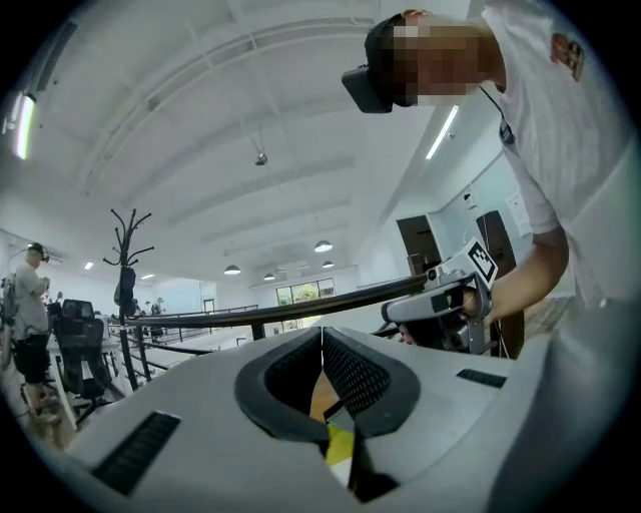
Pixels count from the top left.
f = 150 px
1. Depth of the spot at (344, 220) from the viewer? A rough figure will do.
Maybe 233 inches.
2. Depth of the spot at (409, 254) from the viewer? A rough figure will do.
Maybe 148 inches.
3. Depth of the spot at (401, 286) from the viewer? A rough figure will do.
Maybe 26 inches.
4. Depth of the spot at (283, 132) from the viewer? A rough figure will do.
Maybe 92 inches.
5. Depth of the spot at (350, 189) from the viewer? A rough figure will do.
Maybe 175 inches.
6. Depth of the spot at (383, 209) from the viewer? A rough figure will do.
Maybe 117 inches.
